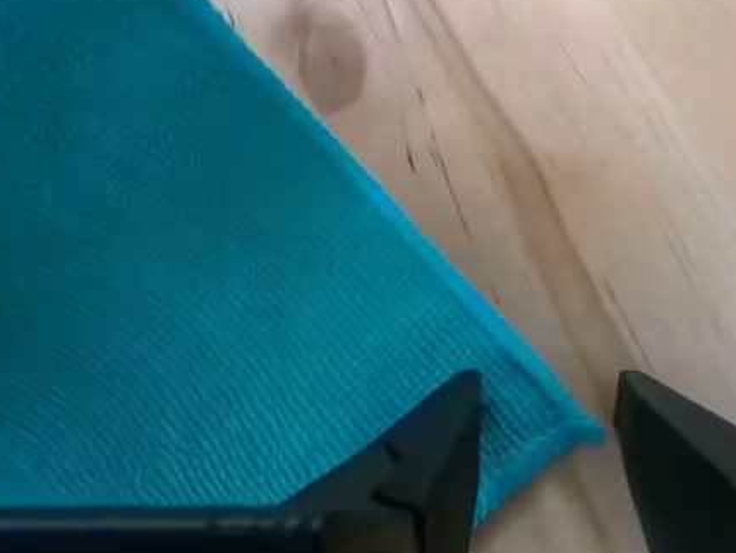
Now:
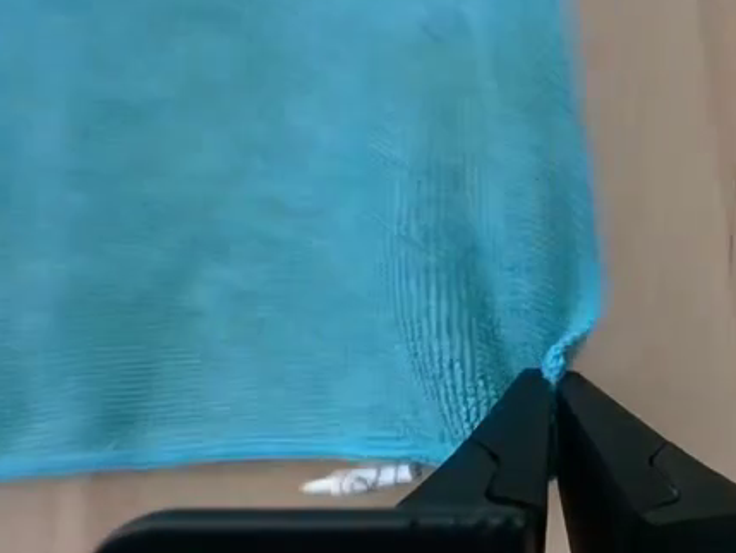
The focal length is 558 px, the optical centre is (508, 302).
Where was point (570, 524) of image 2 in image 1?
on the gripper
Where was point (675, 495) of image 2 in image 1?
on the gripper
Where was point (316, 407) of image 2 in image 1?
out of view
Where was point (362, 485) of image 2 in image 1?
out of view
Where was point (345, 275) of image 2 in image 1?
out of view
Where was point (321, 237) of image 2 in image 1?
out of view
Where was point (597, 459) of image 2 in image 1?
on the gripper
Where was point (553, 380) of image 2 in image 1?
on the gripper
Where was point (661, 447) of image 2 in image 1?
on the gripper
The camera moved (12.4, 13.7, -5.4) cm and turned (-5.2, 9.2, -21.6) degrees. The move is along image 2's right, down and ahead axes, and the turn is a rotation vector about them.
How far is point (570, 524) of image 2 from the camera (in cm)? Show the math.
Same point in image 1: it moves with the camera, so can't triangulate
Depth ≈ 8.8 cm
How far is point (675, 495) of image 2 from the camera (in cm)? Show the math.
Same point in image 1: it moves with the camera, so can't triangulate
Depth ≈ 6.0 cm
